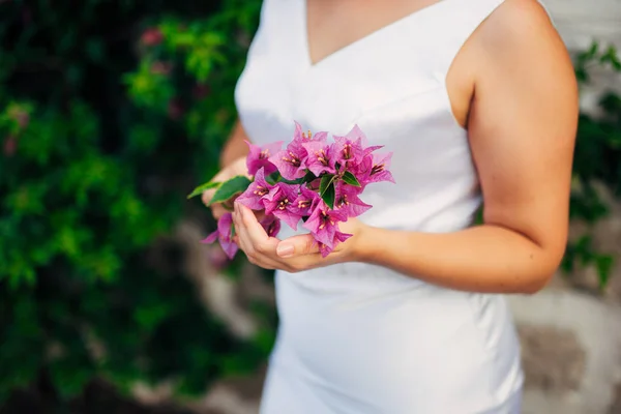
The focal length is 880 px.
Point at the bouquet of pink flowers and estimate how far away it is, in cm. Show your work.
Location: (302, 186)
Edge pixels: (188, 197), (389, 159)
Apparent size = √((389 − 188)² + (197 − 159)²) = 205 px
Real size ≈ 24.5 cm
Depth = focal length × real size ÷ apparent size = 880 × 24.5 ÷ 205 = 105.2 cm
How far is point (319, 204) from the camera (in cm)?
102.9
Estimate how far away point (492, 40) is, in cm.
118.4
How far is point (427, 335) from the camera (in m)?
1.35
